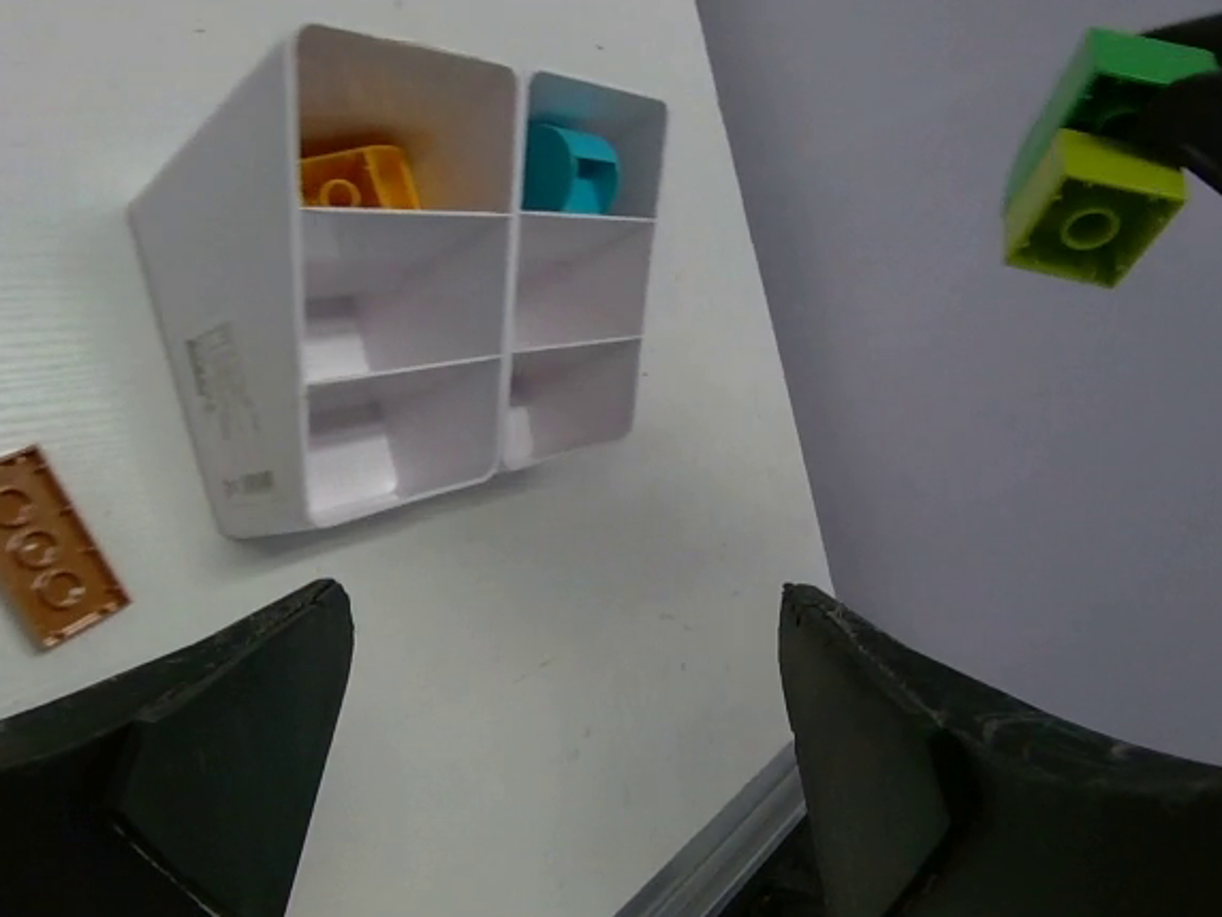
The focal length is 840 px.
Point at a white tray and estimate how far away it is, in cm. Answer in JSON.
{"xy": [462, 338], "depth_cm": 35.4}
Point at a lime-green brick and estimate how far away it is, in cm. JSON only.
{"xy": [1099, 201], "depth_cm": 21.8}
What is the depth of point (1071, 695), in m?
0.685
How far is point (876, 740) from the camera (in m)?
0.097
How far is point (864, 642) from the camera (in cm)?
11.0
